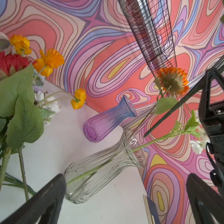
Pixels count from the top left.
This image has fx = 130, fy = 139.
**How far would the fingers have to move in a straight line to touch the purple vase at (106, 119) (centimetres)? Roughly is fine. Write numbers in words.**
Forty-two centimetres

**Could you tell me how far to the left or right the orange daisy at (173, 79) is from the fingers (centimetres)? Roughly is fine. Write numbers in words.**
Right: fifteen centimetres

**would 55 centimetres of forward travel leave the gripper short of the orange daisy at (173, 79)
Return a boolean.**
False

